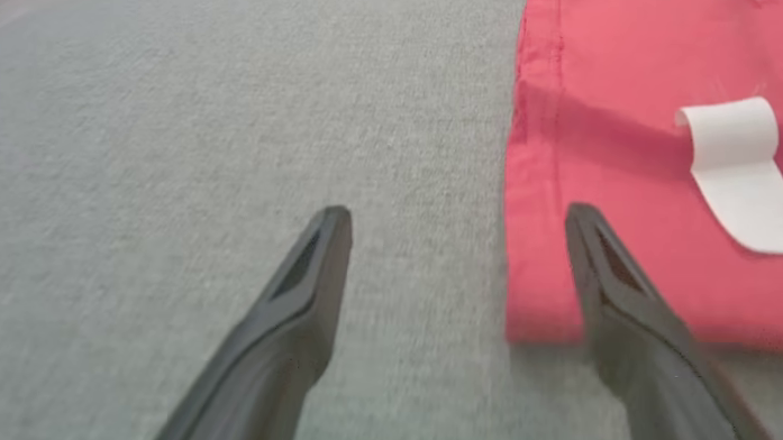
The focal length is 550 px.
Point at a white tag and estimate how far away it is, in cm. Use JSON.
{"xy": [737, 174], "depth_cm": 17.8}
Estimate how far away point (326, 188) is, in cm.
18.7
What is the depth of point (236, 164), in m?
0.198
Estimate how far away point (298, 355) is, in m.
0.078
